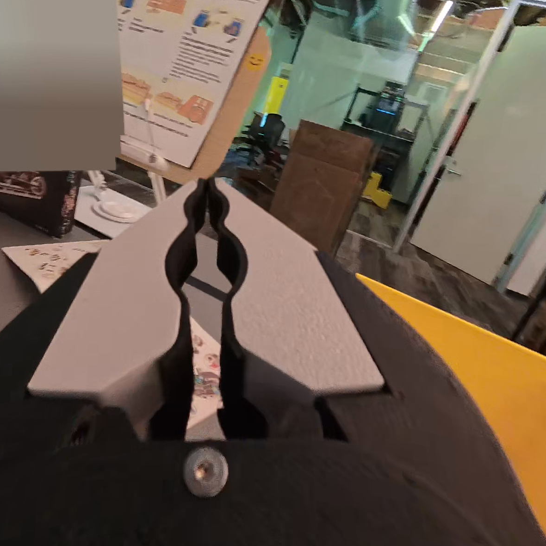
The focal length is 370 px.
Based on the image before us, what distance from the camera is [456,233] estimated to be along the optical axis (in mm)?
4267

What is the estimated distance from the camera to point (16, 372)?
6.4cm

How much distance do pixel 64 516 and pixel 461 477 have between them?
0.054m

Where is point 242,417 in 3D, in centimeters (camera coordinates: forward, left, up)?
(32.8, 3.0, -11.4)

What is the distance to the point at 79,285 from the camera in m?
0.081

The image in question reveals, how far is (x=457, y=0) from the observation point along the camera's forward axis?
3809 mm

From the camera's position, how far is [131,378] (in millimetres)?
67

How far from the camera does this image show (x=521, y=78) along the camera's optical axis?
143.86 inches

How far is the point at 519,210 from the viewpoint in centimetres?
385.1

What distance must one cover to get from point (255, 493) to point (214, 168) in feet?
1.437

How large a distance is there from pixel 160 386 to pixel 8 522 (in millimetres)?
30

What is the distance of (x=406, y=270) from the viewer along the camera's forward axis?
11.885 ft

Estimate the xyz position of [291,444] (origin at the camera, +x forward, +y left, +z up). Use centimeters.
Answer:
(5.9, -0.2, -2.4)

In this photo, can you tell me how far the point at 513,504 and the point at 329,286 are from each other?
0.144ft

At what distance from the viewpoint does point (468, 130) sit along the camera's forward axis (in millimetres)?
4000

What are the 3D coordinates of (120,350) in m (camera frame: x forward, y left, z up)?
(0.070, 0.030, -0.014)
